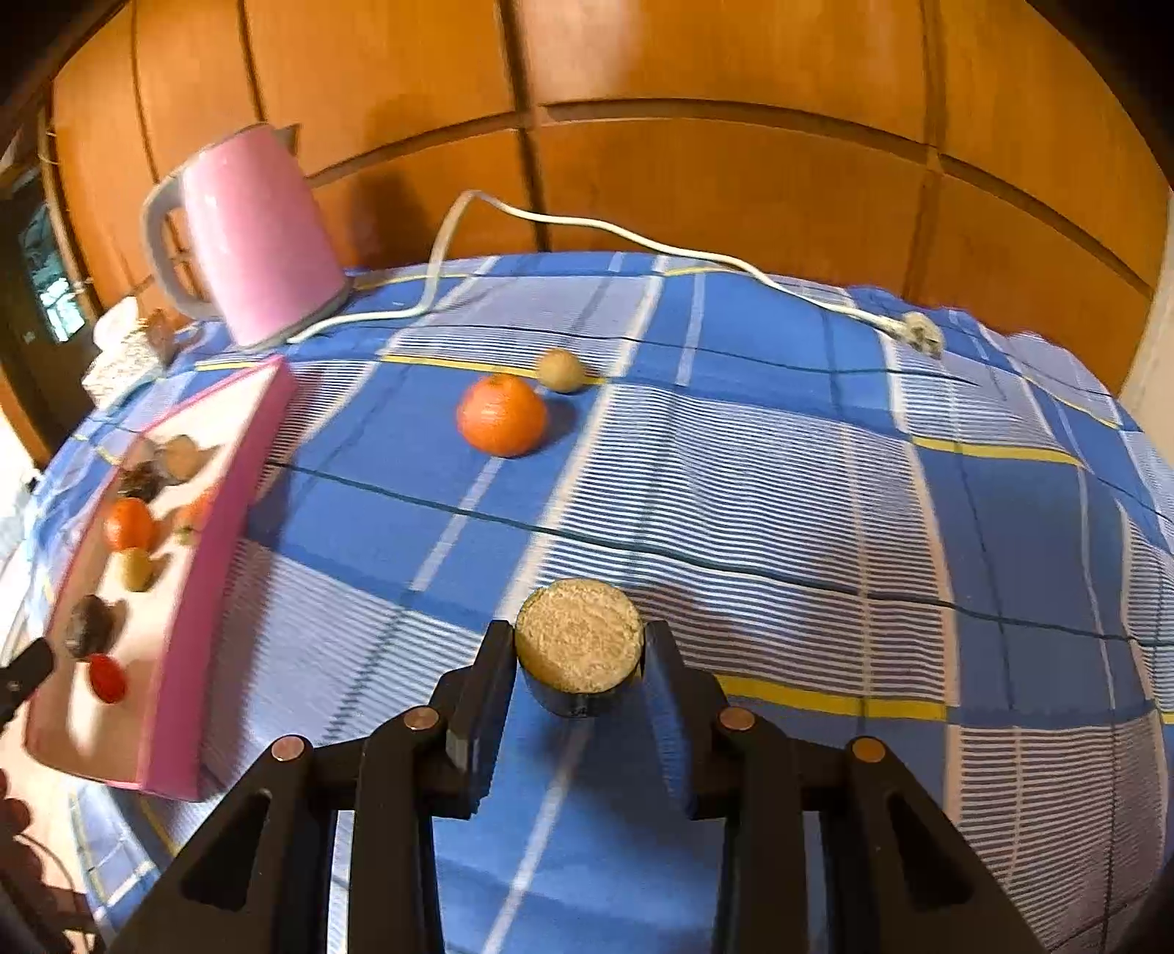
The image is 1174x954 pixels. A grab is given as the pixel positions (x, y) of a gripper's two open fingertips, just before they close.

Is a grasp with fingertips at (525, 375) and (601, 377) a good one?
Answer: Yes

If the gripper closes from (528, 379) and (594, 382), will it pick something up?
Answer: Yes

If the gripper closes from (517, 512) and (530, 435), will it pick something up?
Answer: No

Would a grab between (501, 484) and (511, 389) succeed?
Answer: Yes

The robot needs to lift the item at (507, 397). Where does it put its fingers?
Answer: [[444, 437], [570, 427]]

